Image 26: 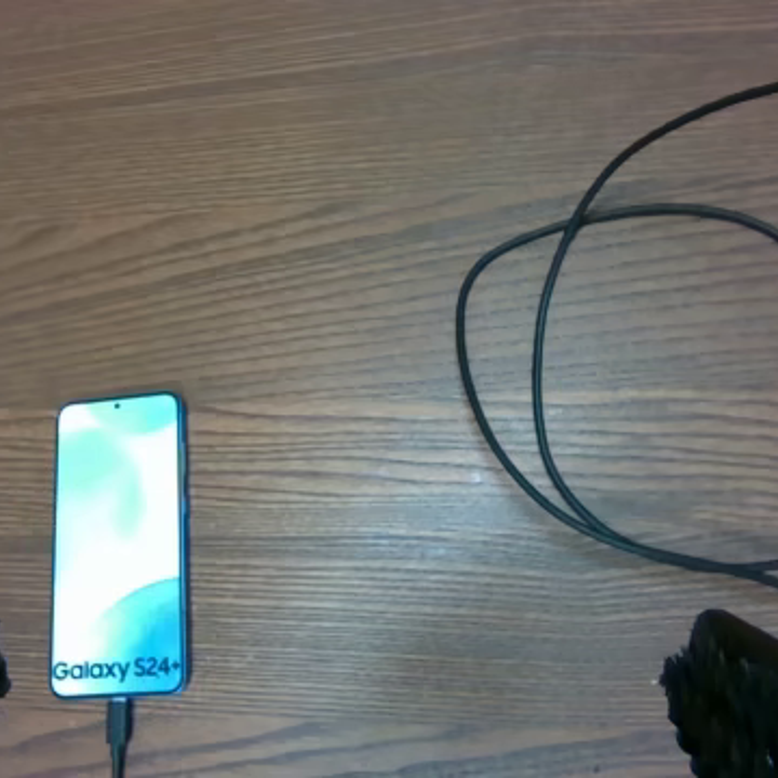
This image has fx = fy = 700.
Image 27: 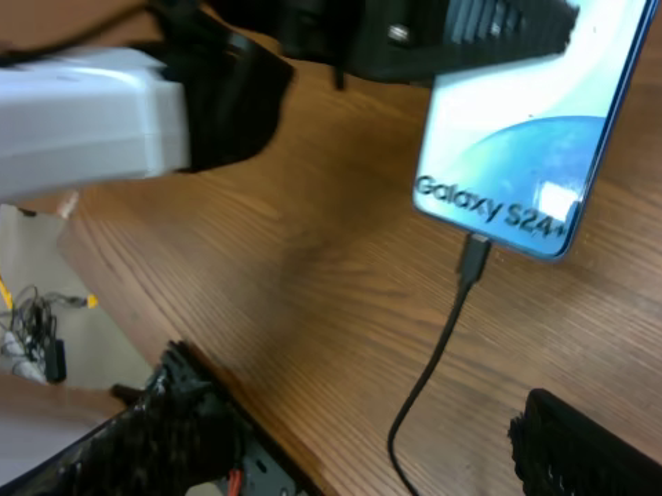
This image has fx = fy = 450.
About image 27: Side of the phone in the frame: right.
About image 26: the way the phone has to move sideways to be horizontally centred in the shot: right.
